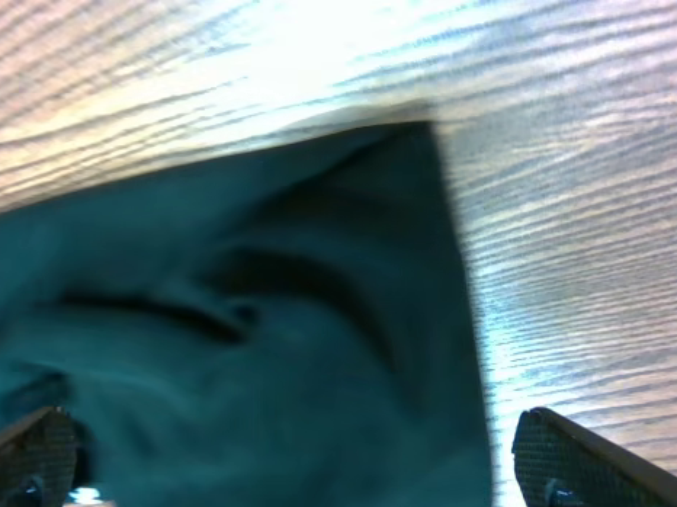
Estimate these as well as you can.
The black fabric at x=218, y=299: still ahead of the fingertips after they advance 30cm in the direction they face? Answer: no
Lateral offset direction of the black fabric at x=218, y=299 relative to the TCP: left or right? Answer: left
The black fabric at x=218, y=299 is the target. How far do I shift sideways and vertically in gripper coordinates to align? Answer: 3.4cm left; 3.3cm down
